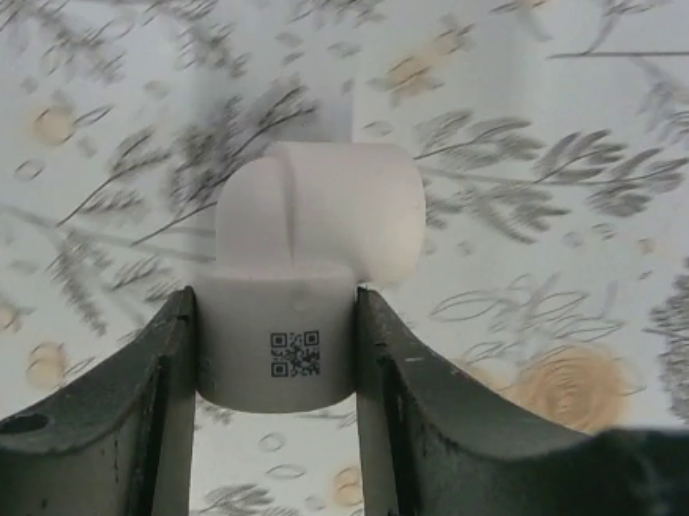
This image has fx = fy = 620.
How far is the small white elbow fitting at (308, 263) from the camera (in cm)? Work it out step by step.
True size ≈ 6.0 cm
Endpoints: (306, 408), (311, 143)
Size in the image = sqrt((311 - 306)^2 + (408 - 143)^2) = 265 px
Depth = focal length * true size / size in the image = 620 * 6.0 / 265 = 14.0 cm
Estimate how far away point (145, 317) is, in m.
0.17
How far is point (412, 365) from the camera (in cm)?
9.8
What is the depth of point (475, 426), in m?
0.07
